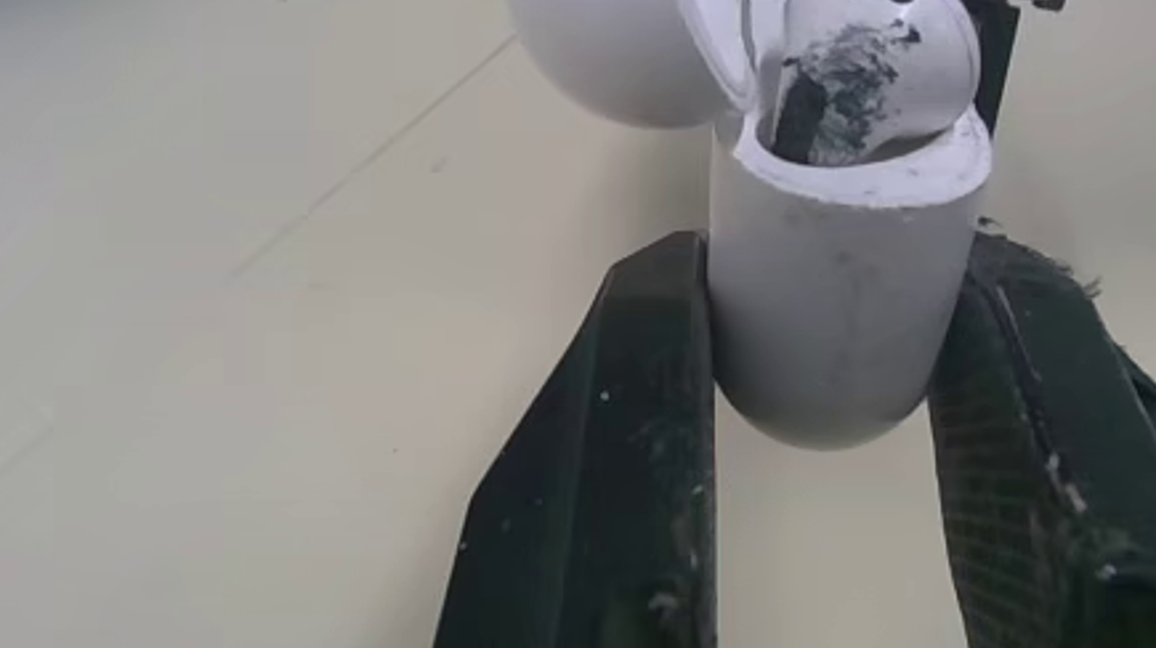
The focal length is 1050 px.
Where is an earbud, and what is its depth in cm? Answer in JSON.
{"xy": [883, 54], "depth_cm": 7.2}
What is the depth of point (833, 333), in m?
0.074
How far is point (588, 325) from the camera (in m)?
0.074
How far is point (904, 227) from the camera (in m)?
0.069
